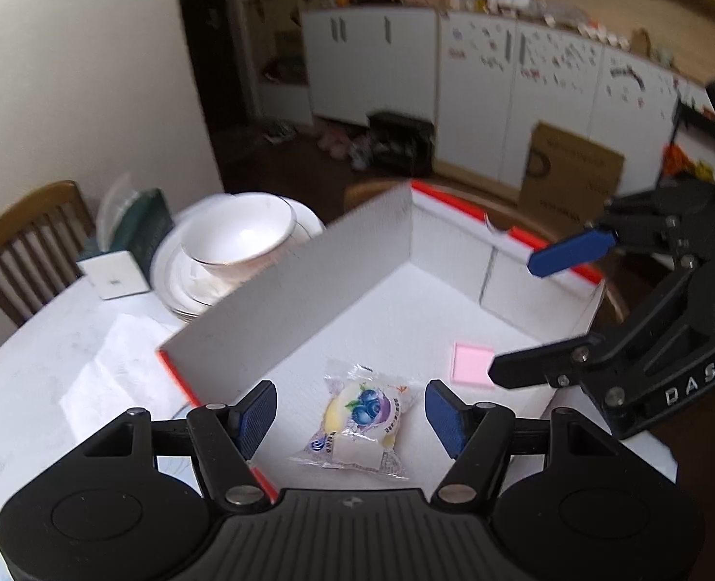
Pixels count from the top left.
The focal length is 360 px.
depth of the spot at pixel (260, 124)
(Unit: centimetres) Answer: 274.0 cm
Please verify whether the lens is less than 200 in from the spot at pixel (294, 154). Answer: yes
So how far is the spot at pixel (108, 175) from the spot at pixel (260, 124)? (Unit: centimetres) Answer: 209.3 cm
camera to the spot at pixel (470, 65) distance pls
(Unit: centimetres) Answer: 148.2 cm
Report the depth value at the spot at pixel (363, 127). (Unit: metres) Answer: 2.285 m
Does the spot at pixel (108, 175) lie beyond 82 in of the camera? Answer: no
